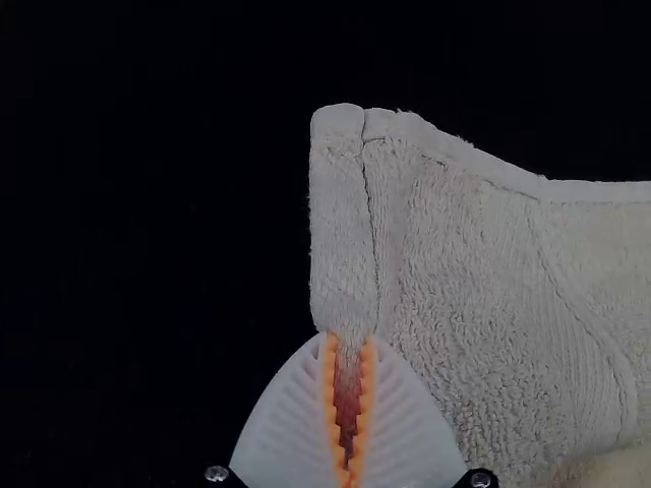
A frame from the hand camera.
depth at the point at (x=606, y=142) (mm):
287
distance camera to the point at (x=636, y=165) (mm):
280
the point at (x=327, y=104) distance from lens (mm):
281
